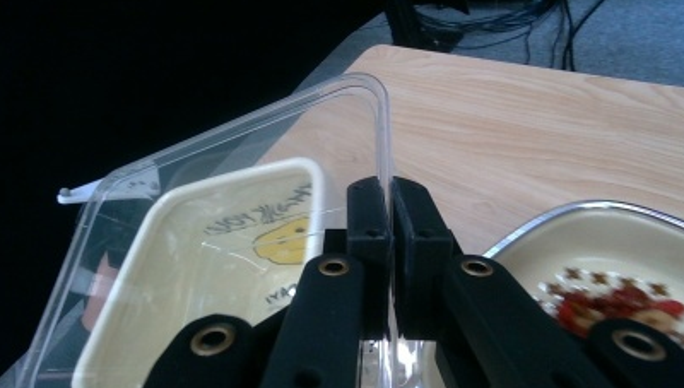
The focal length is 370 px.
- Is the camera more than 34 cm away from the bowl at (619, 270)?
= no
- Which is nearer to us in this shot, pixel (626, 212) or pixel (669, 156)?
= pixel (626, 212)
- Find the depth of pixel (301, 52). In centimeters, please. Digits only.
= 132.5
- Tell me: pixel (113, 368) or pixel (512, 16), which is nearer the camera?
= pixel (113, 368)
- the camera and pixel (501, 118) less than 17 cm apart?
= no
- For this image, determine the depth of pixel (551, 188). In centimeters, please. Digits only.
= 32.5
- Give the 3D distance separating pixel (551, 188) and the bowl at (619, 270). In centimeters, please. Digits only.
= 16.3
